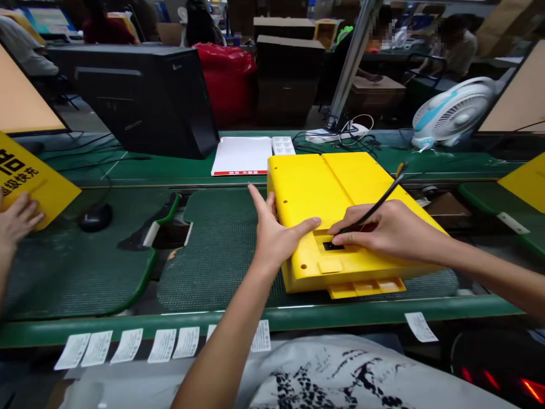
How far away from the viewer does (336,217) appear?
304mm

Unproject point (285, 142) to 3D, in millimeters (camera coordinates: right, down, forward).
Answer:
(50, -316, 744)

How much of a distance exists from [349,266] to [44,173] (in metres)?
0.724

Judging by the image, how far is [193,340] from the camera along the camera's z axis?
1.053 ft

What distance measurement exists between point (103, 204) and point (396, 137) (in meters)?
1.141

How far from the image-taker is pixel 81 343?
31.9cm

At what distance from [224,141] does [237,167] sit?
25.3 centimetres

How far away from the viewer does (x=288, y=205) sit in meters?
0.326

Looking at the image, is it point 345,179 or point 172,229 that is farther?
point 172,229

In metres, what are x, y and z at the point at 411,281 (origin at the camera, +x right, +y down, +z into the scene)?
(0.281, 0.205, 0.412)

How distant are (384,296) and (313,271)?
9.82 inches

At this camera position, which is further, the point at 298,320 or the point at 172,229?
the point at 172,229

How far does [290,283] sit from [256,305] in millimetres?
111

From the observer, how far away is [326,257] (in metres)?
0.256

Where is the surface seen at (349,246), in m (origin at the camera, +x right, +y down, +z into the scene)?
(0.110, 0.080, 0.292)

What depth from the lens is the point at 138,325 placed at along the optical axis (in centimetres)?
33.5

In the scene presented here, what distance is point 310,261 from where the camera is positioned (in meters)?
0.252

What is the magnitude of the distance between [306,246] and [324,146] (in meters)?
0.654

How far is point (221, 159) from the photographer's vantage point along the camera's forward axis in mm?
660

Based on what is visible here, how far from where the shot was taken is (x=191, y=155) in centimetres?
65.6
